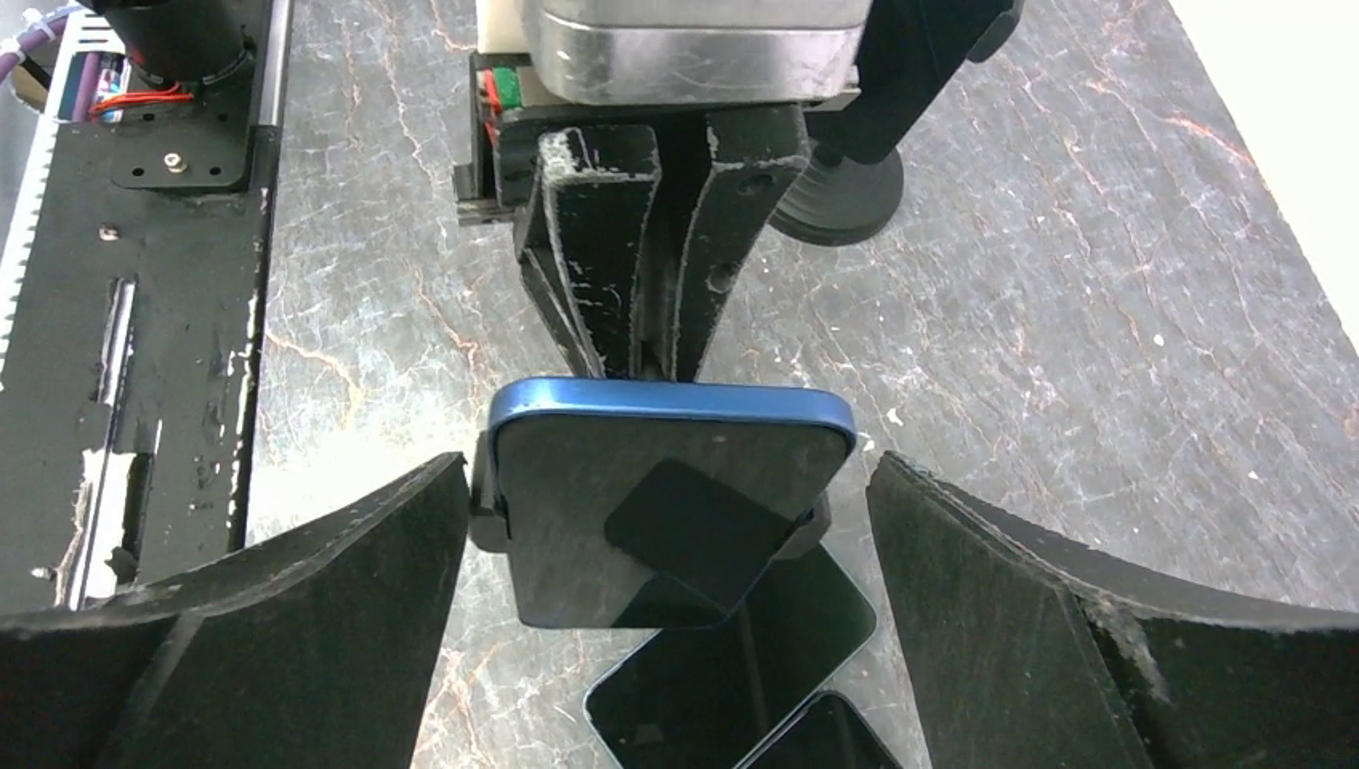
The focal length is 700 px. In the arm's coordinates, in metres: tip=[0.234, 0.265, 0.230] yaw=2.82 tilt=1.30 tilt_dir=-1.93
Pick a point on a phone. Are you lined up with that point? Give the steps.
Phone: at (662, 476)
Going straight down, the gripper lands at: (668, 464)
Error right in the picture ~ -0.003 m
Error up in the picture ~ -0.005 m
Picture right, in the arm's axes = (cos(yaw), sin(yaw)) = (cos(2.82), sin(2.82)) = (-0.949, 0.316)
Picture up, in the arm's axes = (-sin(yaw), cos(yaw)) = (-0.316, -0.949)
Move = error right * picture right + error up * picture up = -0.003 * (-0.949, 0.316) + (-0.005) * (-0.316, -0.949) = (0.004, 0.004) m
Target = tip + move = (0.234, 0.265) + (0.004, 0.004) = (0.238, 0.269) m
Distance to move = sqrt(0.004**2 + 0.004**2) = 0.006 m
Lined up (within 0.02 m)? 0.006 < 0.02, so yes
